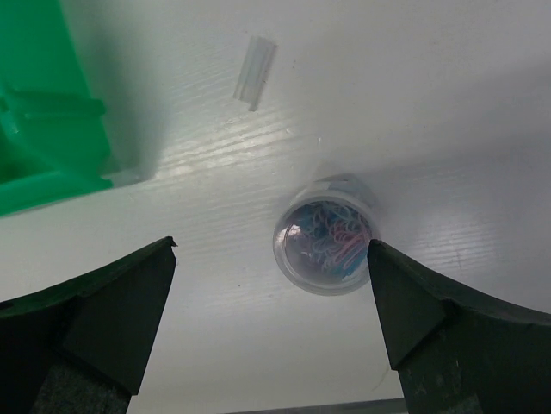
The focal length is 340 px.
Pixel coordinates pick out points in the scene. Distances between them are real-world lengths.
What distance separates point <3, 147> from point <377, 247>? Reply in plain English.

The segment joining point <3, 147> and point <377, 247> has a length of 296 mm.

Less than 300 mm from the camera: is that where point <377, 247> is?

yes

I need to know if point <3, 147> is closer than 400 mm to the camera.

yes

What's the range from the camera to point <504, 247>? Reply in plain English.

Seen from the camera, point <504, 247> lies at a depth of 212 mm.

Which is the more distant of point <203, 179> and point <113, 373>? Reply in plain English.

Of point <203, 179> and point <113, 373>, the more remote from the camera is point <203, 179>.

